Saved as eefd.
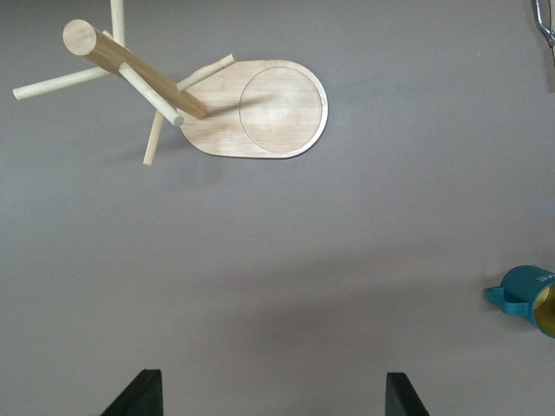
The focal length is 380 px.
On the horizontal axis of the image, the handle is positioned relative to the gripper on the right.
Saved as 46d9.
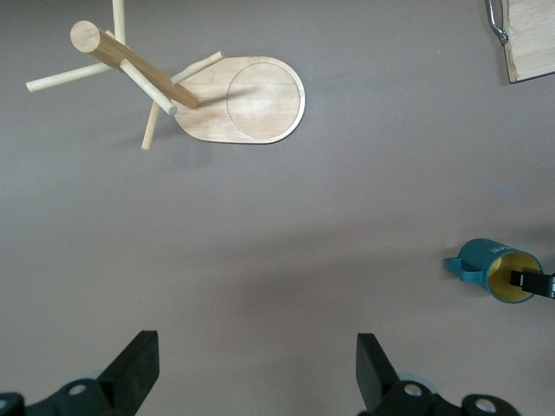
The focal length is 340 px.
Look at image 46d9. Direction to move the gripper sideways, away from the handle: left.
